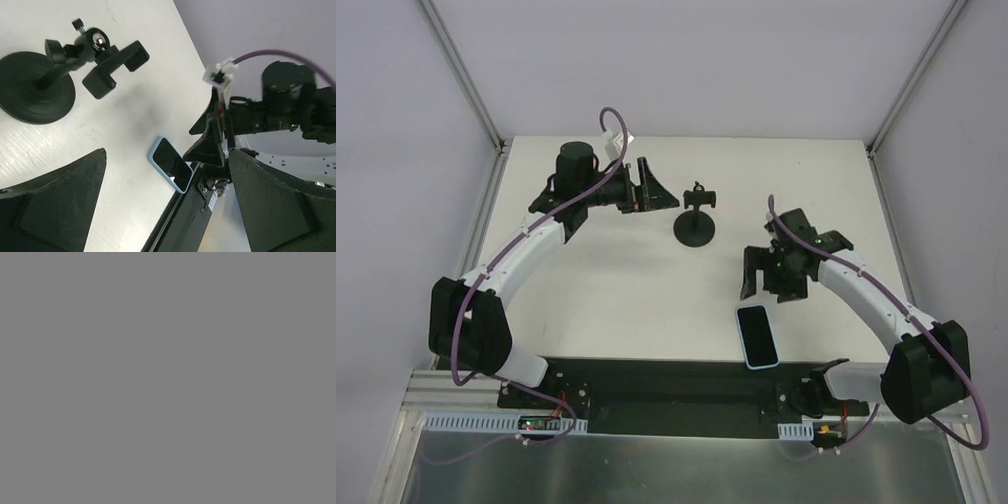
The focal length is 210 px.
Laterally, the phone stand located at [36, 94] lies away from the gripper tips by 194 millimetres left.
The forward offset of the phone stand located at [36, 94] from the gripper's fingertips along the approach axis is 149 millimetres.
